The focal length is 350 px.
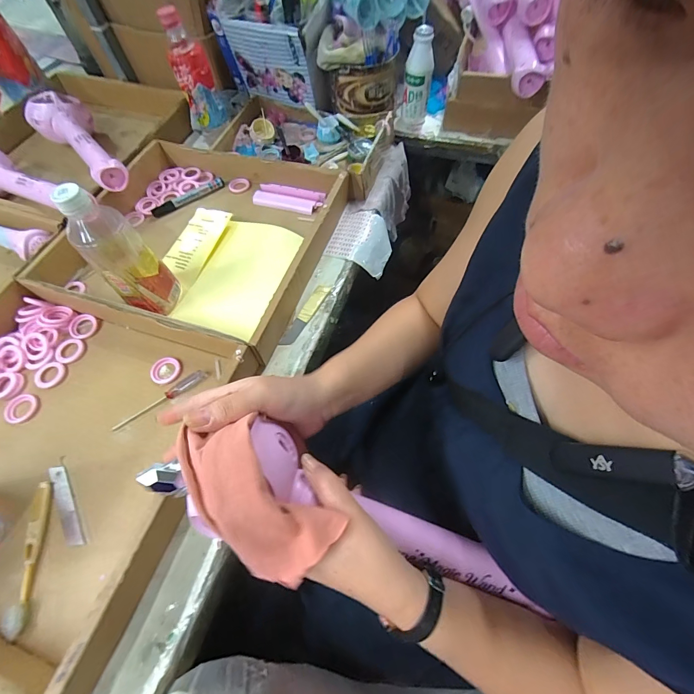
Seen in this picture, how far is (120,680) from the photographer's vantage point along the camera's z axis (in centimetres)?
31.4

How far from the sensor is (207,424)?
0.848 ft

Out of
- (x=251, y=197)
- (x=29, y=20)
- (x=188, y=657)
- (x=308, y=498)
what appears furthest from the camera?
(x=29, y=20)

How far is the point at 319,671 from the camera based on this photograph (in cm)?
38.3

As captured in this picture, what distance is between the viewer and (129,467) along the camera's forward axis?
40.3cm

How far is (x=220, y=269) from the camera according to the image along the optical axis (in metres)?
0.54

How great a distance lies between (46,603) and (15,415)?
0.742ft

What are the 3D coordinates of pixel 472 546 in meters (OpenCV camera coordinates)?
(0.110, 0.176, 0.309)

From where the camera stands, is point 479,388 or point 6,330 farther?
point 6,330

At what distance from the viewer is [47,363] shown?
0.47 metres

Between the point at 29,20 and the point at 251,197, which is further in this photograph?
the point at 29,20

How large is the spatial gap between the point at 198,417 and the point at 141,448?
20.9cm

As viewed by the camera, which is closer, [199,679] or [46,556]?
[199,679]

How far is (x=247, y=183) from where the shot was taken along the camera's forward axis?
25.29 inches

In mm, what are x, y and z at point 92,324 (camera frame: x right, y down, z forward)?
(-363, -31, 500)

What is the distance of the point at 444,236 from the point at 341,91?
476mm

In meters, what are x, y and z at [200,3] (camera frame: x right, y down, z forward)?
(-0.241, -0.567, 0.579)

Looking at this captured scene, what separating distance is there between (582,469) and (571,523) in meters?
0.04

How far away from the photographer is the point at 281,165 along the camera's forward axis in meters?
0.60

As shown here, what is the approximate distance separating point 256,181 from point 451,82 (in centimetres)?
42.3

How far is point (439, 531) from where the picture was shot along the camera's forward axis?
315mm

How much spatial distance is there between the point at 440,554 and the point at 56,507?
1.334 ft

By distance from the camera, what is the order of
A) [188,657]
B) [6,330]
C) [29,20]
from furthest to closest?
[29,20] → [6,330] → [188,657]
